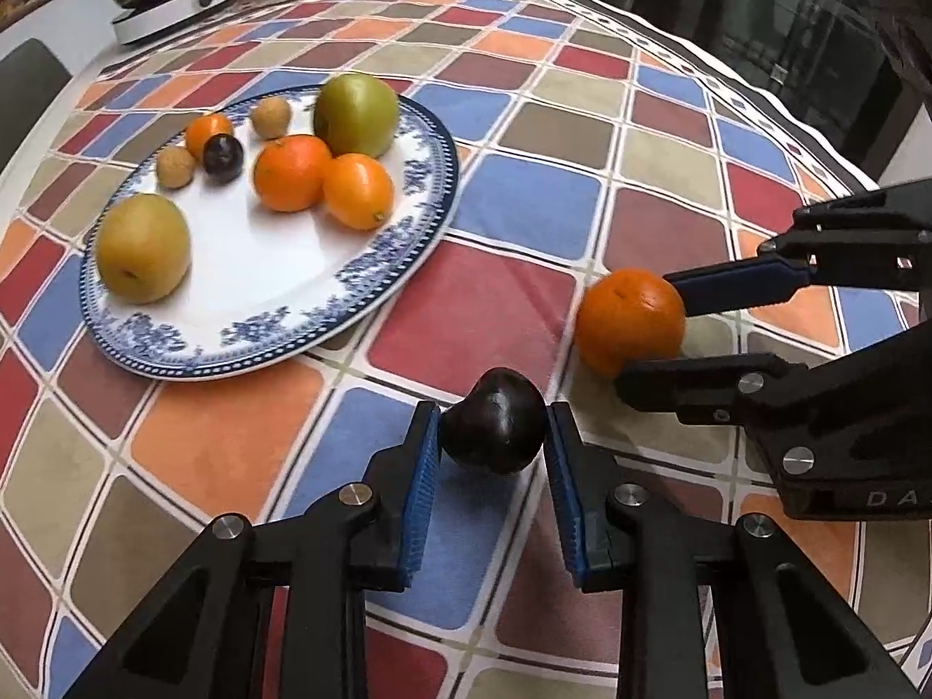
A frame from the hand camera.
> Which is farther out, the dark plum near (494, 425) or the blue-rimmed plate near (270, 354)?
Looking at the dark plum near (494, 425) and the blue-rimmed plate near (270, 354), the one further back is the blue-rimmed plate.
> Give the depth of the orange near (629, 319) relative to the camera.
The orange near (629, 319) sits 13.8 cm from the camera.
> Looking at the picture, what's the actual width of the dark plum near (494, 425)?
A gripper closing on the dark plum near (494, 425) needs an opening of about 2.9 cm.
